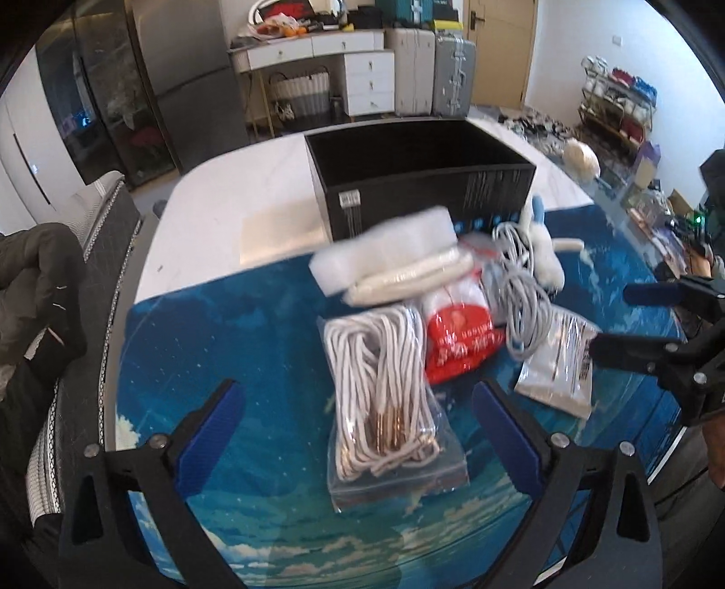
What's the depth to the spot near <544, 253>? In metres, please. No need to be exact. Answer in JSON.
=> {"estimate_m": 0.22}
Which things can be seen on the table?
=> There is an open black box, a bagged bundle of white cord, a white block, a long pale wrapped item, a red and white packet, a coiled grey cable, a silvery sachet and a white item with a blue tip.
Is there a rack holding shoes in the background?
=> Yes, there is.
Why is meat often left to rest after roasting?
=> Resting helps the meat hold on to its juices when it is cut.
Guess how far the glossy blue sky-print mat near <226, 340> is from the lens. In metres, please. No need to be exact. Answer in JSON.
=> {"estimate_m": 0.22}
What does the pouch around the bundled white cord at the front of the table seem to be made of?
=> Clear plastic
